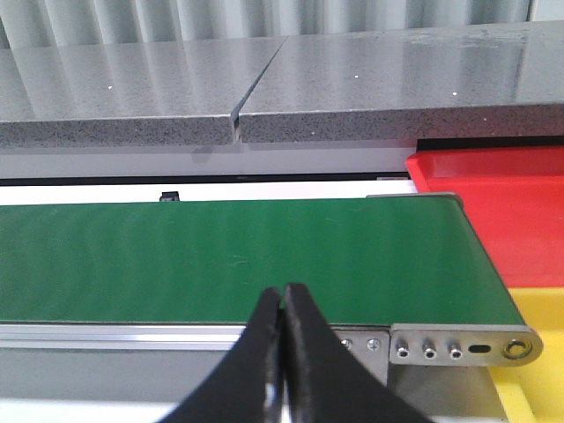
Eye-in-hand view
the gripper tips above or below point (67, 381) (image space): above
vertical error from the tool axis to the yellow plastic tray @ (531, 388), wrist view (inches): 5.6 down
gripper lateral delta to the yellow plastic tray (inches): 6.3 right
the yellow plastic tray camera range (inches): 11.2
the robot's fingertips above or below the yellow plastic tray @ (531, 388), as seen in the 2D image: above
